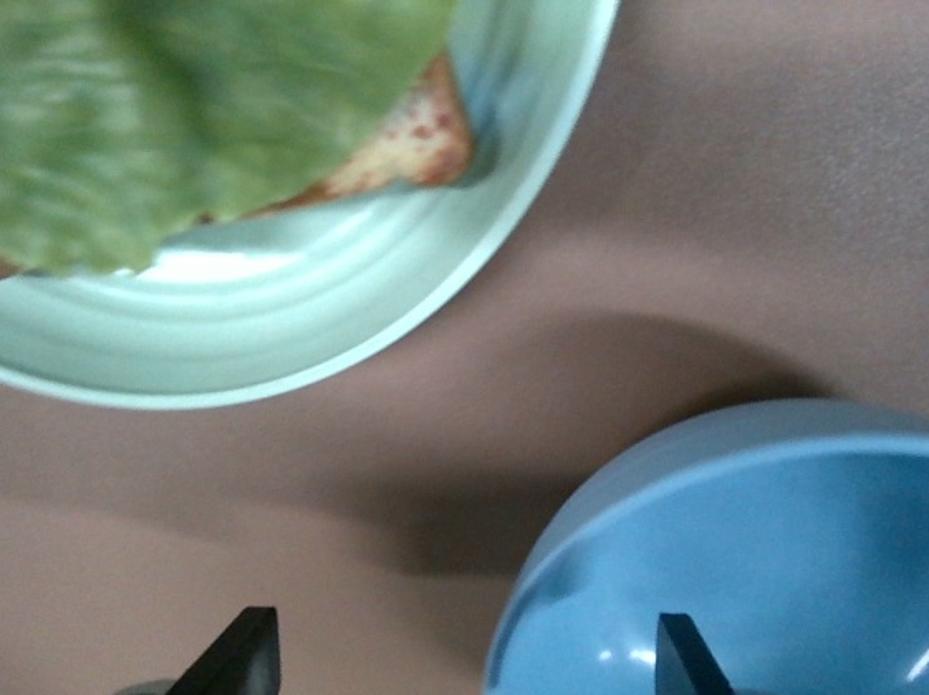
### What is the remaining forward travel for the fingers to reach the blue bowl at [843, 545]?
About 0.4 in

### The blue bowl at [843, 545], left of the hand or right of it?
Right

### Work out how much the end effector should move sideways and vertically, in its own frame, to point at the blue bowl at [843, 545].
4.0 in to the right / 0.9 in up

